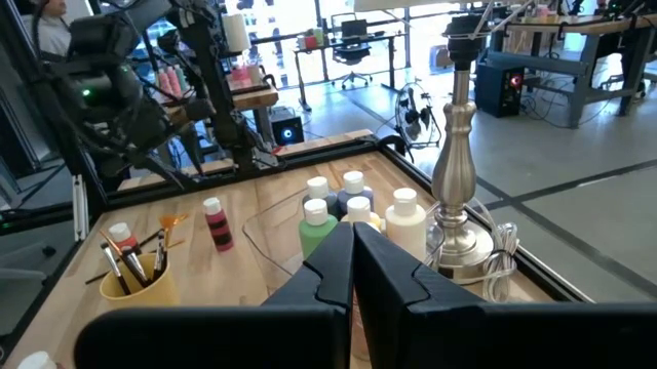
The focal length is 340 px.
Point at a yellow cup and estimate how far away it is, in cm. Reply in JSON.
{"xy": [158, 295], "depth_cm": 40.9}
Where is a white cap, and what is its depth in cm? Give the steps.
Position in the image: (315, 211)
Endpoints: (316, 199), (316, 224)
Span in pixels = 224 − 199 = 25 px
True span ≈ 3.0 cm
Distance from the camera = focal length × true span ÷ span in pixels = 340 × 3.0 ÷ 25 = 40.8 cm
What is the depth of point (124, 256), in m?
0.435
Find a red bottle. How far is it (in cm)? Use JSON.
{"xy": [216, 214], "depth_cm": 58.4}
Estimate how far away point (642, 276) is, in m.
1.439
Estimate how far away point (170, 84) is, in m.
1.920
